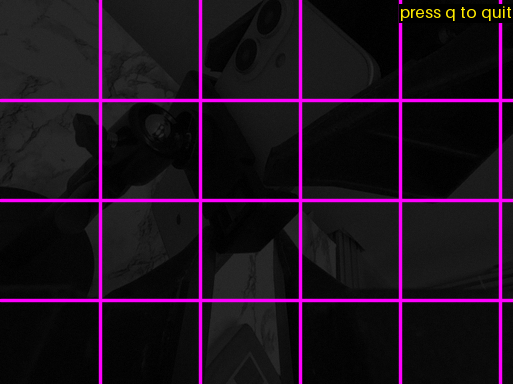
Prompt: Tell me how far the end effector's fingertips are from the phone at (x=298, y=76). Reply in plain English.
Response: The distance separating the phone at (x=298, y=76) from the fingertips is 7.4 cm.

